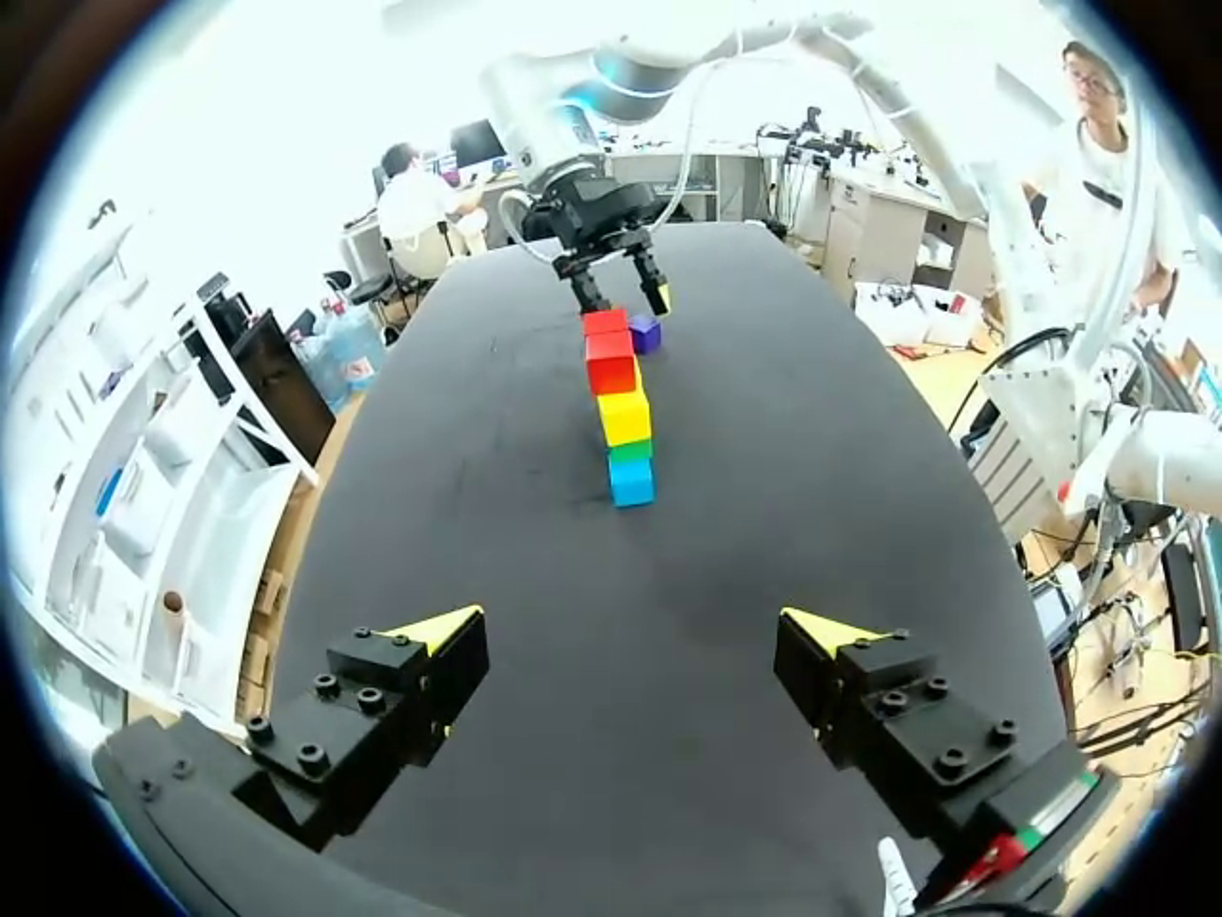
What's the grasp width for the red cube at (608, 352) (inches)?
1.2 inches.
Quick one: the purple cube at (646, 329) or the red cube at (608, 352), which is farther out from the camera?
The purple cube.
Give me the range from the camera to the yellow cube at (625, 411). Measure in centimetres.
25.4 centimetres.
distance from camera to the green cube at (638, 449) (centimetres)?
28.5 centimetres.
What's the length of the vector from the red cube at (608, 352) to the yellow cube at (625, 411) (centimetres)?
3.9 centimetres.
